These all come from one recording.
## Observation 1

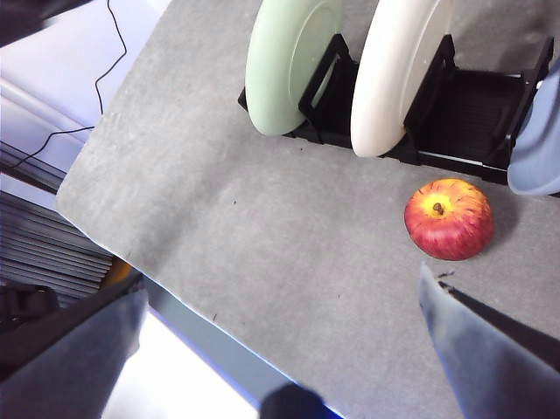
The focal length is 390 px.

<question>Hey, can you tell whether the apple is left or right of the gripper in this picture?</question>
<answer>right</answer>
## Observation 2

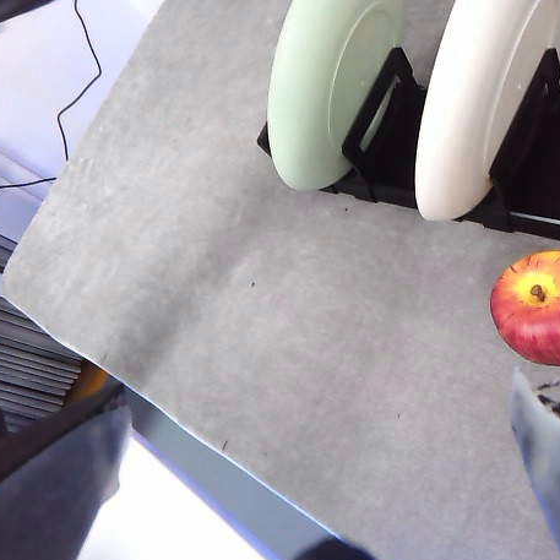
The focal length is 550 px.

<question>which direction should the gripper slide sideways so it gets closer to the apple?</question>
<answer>right</answer>
